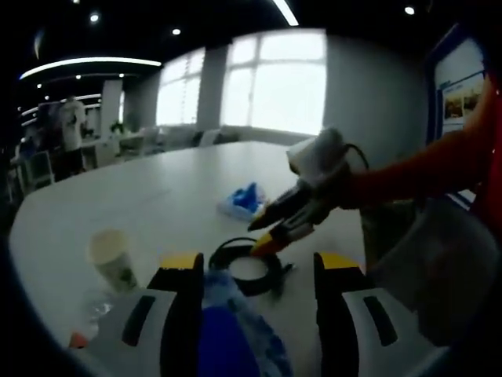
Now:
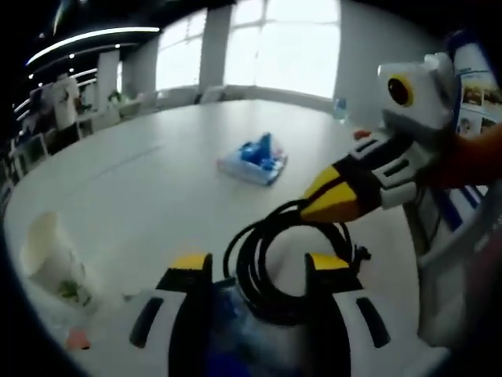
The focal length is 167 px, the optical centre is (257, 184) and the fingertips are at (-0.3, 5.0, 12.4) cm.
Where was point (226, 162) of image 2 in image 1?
[224, 206]
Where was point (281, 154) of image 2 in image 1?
[264, 198]
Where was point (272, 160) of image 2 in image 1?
[257, 203]
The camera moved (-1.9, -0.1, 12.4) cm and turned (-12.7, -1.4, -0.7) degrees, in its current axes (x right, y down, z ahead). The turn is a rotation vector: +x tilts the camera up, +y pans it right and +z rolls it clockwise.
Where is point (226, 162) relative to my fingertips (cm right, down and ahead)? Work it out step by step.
In image 1: (224, 206)
Lens distortion: small
With the camera's turn undone = (224, 206) rotated by (12.7, 1.4, 0.7) degrees = (228, 168)
Disparity in y = 168 − 162 = 6 px, too small to triangulate
Depth ≈ 27.3 cm
Right of the camera ≈ -5.2 cm
Down from the camera ≈ -3.5 cm
Offset = (right, down, depth) − fingertips = (-5.2, -3.5, 27.3) − (-0.3, 5.0, 12.4) = (-4.9, -8.5, 14.9) cm
Between the fingers? no
